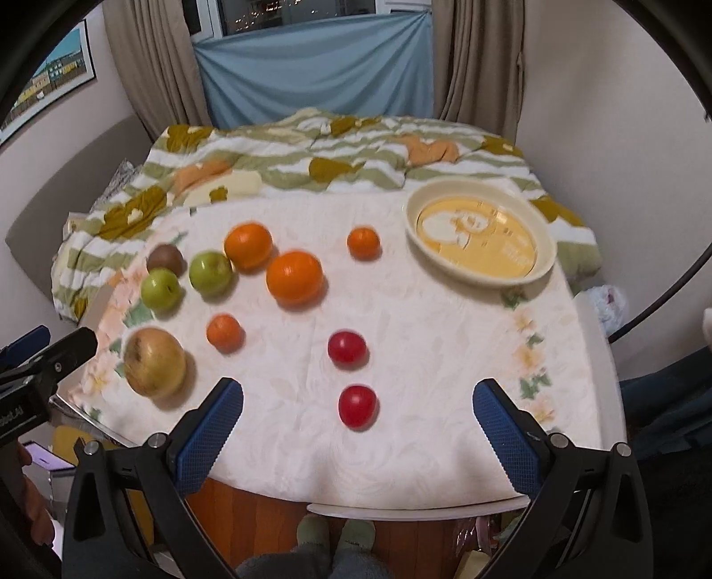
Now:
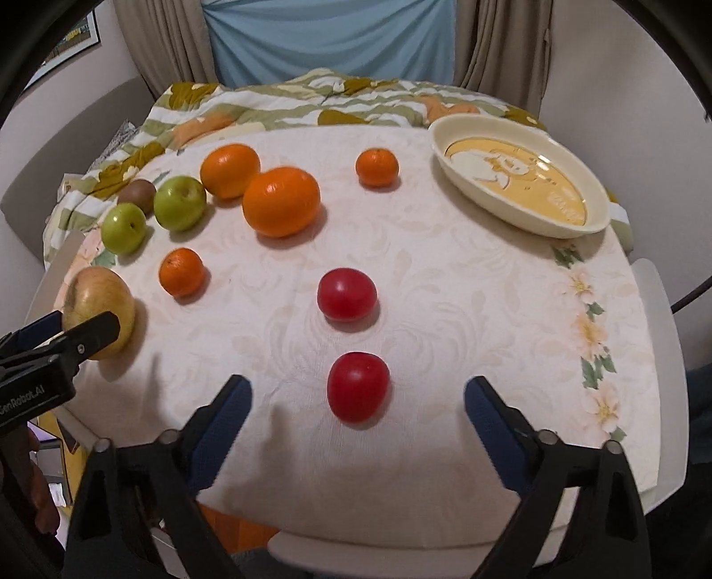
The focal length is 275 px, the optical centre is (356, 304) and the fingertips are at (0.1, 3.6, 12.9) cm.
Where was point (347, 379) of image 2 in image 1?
[350, 402]
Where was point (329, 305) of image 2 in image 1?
[336, 354]
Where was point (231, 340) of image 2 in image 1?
[269, 381]
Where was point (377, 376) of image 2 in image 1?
[369, 399]
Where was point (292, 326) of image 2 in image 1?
[311, 369]
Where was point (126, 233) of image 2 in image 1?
[164, 296]
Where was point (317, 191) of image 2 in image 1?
[320, 268]
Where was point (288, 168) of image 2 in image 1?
[298, 252]
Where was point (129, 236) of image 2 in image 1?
[167, 297]
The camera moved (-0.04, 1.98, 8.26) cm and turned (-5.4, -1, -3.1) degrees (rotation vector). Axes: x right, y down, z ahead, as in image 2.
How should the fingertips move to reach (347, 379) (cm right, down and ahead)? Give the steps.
In image 1: (350, 402)
Lens distortion: small
Corrected for the turn = (350, 402) rotated by (5.4, 1, 3.1) degrees = (350, 373)
Parallax in y = 373 - 379 = -6 px, too small to triangulate
Depth ~ 11.9 cm
Right of the camera = (x - centre x) * depth / focal length = (347 - 356) * 11.9 / 275 = -0.4 cm
Down from the camera = (y - centre y) * depth / focal length = (379 - 304) * 11.9 / 275 = 3.2 cm
Offset = (right, down, depth) - fingertips = (-0.4, 3.2, 11.9) - (0.1, 3.6, 12.9) = (-0.5, -0.4, -1.0) cm
Between the fingers? yes
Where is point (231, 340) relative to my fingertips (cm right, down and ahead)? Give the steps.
In image 1: (269, 381)
Lens distortion: small
Corrected for the turn = (269, 381) rotated by (5.4, 1, 3.1) degrees = (273, 349)
Parallax in x = 273 - 231 = 42 px
Pixels from centre = 273 - 356 = -83 px
Depth = (focal length * move right - pixels from centre * move ahead) / parallax = (275 * (-0.04) - (-83) * 8.26) / 42 = (-11 - (-685.58)) / 42 = 674.58 / 42 = 16.1 cm
Right of the camera ~ -8.0 cm
Down from the camera ~ 2.3 cm
Offset = (right, down, depth) - fingertips = (-8.0, 2.3, 16.1) - (0.1, 3.6, 12.9) = (-8.1, -1.3, 3.2) cm
Between the fingers? no
